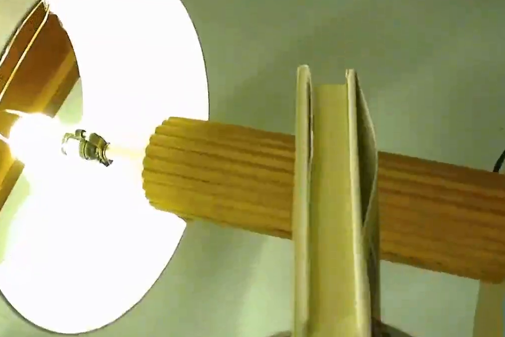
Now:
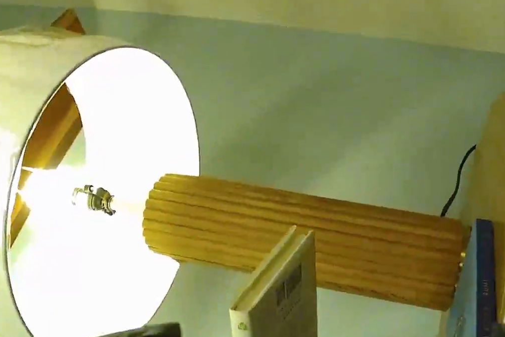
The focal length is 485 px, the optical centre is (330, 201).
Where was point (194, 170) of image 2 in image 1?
[203, 115]
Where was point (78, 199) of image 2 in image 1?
[68, 146]
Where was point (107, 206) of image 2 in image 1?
[102, 155]
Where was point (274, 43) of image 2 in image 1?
out of view
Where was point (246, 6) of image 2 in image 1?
out of view
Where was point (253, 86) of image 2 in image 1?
[267, 30]
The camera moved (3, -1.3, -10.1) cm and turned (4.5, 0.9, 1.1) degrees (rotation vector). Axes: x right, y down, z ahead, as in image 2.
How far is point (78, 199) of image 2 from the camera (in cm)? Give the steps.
Same point in image 1: (68, 146)
Lens distortion: too large to triangulate
Estimated depth ~ 70.4 cm
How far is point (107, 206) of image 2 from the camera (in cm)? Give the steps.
Same point in image 1: (102, 155)
Lens distortion: too large to triangulate
Estimated depth ~ 70.3 cm
